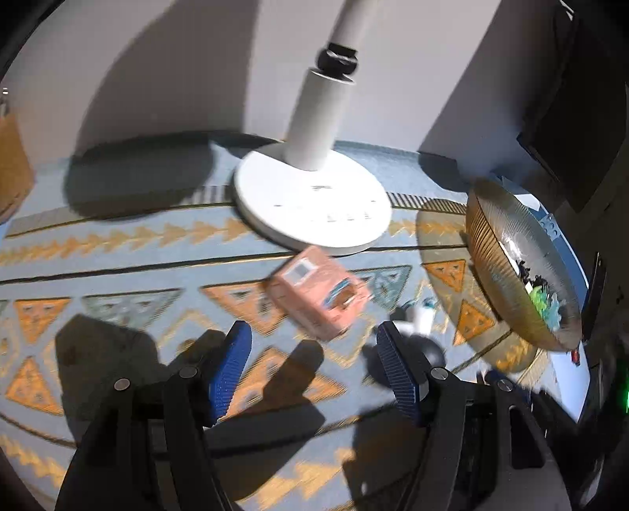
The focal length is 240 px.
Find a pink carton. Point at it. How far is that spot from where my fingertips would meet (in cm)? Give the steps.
Where the fingertips would meet: pixel (311, 325), depth: about 13.1 cm
Pink carton: pixel (320, 301), depth: about 14.9 cm
Ahead = object depth - fingertip depth = 14.9 - 13.1 = 1.8 cm
Right of the fingertips: about 0.6 cm
Down from the fingertips: about -1.1 cm
Distance = sqrt(ahead^2 + right^2 + down^2) = sqrt(1.8^2 + 0.6^2 + (-1.1)^2) = 2.2 cm
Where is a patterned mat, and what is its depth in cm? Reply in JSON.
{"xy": [118, 252], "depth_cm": 14.4}
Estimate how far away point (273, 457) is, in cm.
10.3
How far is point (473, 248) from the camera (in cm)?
21.5
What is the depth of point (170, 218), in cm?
17.5
